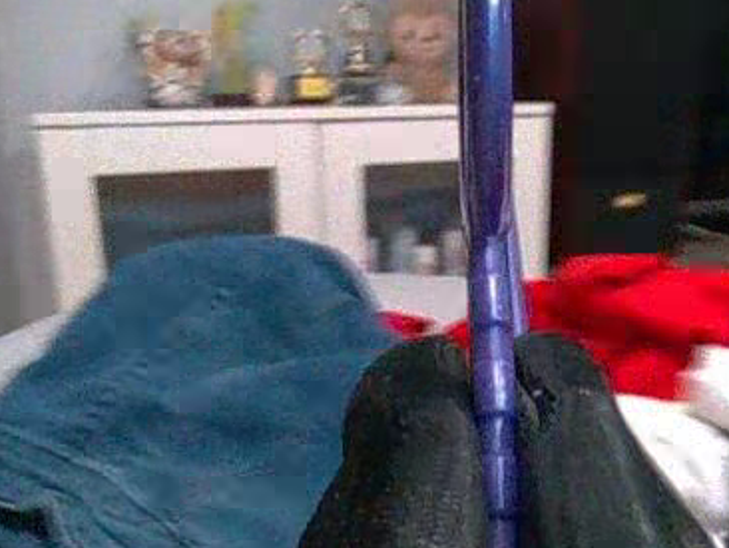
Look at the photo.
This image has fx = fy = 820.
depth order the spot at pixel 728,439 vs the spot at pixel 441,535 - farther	the spot at pixel 728,439
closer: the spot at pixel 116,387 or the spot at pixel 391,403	the spot at pixel 391,403
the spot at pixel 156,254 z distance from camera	48.9 cm
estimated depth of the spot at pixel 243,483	33.5 cm
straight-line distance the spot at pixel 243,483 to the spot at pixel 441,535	28.7 cm
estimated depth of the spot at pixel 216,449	36.1 cm
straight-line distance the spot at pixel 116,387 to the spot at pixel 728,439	29.2 cm
